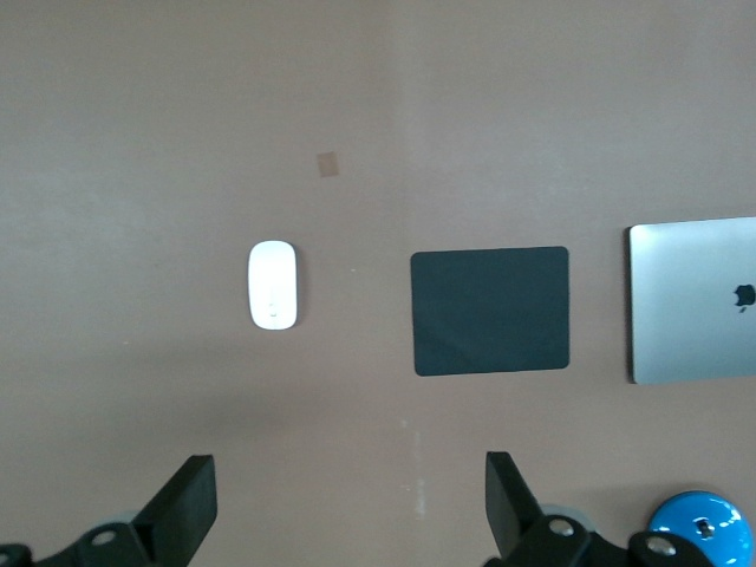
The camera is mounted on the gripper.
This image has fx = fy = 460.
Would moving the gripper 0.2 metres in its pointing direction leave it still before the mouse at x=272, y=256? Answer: Yes
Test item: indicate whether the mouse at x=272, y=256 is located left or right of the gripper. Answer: Left
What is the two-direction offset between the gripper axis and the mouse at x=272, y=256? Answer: Left by 0.129 metres and up by 0.066 metres
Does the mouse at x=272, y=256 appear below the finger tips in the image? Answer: No
